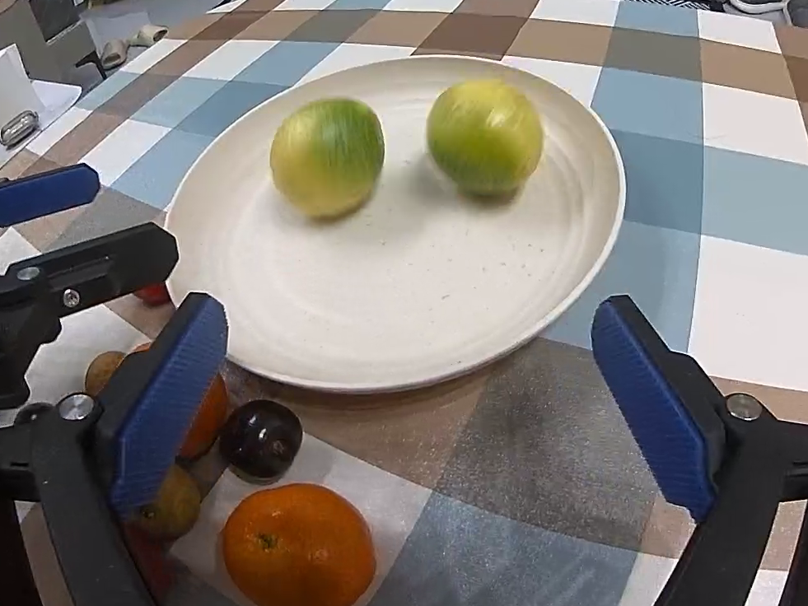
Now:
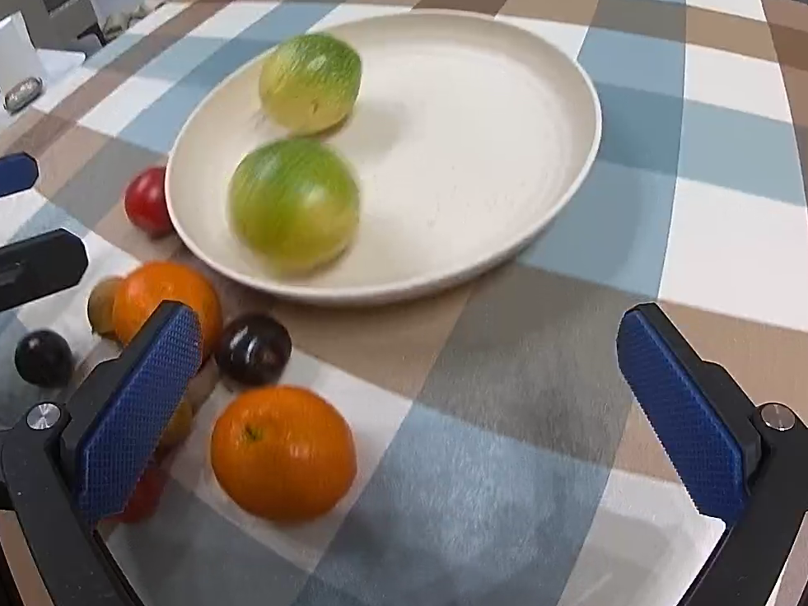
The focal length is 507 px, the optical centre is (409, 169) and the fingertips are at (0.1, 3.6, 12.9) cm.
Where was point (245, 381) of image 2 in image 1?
[253, 472]
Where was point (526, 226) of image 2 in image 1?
[549, 300]
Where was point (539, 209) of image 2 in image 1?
[562, 280]
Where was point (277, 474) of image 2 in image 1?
[293, 574]
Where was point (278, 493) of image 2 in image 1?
[295, 592]
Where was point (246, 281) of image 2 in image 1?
[251, 367]
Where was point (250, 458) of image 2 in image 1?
[265, 560]
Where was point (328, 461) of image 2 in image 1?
[345, 559]
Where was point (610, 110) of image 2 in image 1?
[630, 163]
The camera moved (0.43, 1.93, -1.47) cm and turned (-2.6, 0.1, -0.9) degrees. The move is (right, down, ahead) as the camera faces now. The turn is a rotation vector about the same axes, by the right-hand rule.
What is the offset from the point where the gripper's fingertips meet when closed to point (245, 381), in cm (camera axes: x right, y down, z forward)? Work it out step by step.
In image 1: (253, 472)
Lens distortion: too large to triangulate
Depth ≈ 16.1 cm
Right of the camera ≈ -5.8 cm
Down from the camera ≈ 7.5 cm
Offset = (right, down, depth) − fingertips = (-5.8, 7.5, 16.1) − (0.1, 3.6, 12.9) = (-5.9, 3.9, 3.2) cm
Between the fingers? no
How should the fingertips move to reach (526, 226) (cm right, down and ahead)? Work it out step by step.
In image 1: (549, 300)
Lens distortion: too large to triangulate
Depth ≈ 20.3 cm
Right of the camera = (x − centre x) × depth / focal length = (526 − 409) × 20.3 / 507 = 4.7 cm
Down from the camera = (y − centre y) × depth / focal length = (226 − 169) × 20.3 / 507 = 2.3 cm
Offset = (right, down, depth) − fingertips = (4.7, 2.3, 20.3) − (0.1, 3.6, 12.9) = (4.6, -1.3, 7.4) cm
Between the fingers? no
